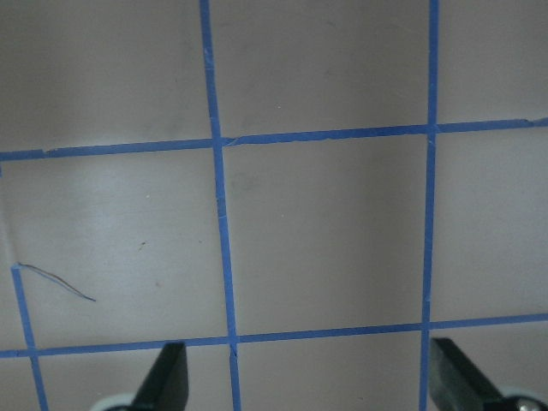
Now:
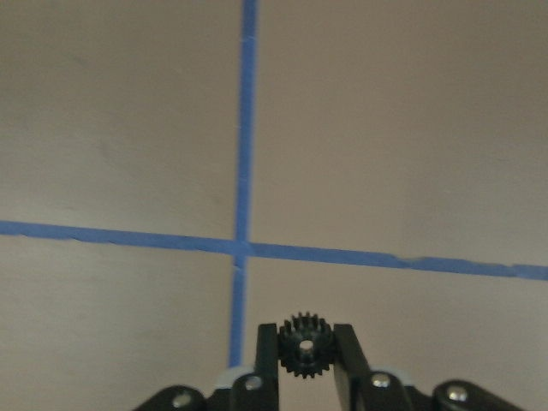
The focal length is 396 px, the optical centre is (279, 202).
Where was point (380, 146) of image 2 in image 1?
[513, 51]
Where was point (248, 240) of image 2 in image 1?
[436, 123]
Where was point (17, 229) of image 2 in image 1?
[291, 137]
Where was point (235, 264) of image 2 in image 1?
[428, 139]
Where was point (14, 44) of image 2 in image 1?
[285, 17]
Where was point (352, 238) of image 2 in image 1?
[500, 112]
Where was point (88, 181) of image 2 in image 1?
[335, 99]
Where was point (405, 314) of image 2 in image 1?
[535, 156]
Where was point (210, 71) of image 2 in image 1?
[407, 18]
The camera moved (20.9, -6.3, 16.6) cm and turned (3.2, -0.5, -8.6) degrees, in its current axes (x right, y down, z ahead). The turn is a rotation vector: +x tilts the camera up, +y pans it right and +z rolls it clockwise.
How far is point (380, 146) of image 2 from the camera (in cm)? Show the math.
Match in image 1: (513, 51)
Lens distortion: small
Without the rotation = (513, 51) rotated by (-3.2, 0.5, 8.6) degrees = (532, 111)
Shift in x = 532 - 380 = 152 px
Pixels from centre = 532 - 279 = 253 px
Depth = (focal length * move right - pixels from centre * move ahead) / shift = (396 * 20.9 - 253 * 16.6) / 152 = (8276.4 - 4199.8) / 152 = 4076.6 / 152 = 26.8 cm
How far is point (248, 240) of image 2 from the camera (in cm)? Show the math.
Match in image 1: (436, 123)
Lens distortion: small
Without the rotation = (436, 123) rotated by (-3.2, 0.5, 8.6) degrees = (447, 170)
Shift in x = 447 - 248 = 199 px
Pixels from centre = 447 - 279 = 168 px
Depth = (focal length * move right - pixels from centre * move ahead) / shift = (396 * 20.9 - 168 * 16.6) / 199 = (8276.4 - 2788.8) / 199 = 5487.6 / 199 = 27.6 cm
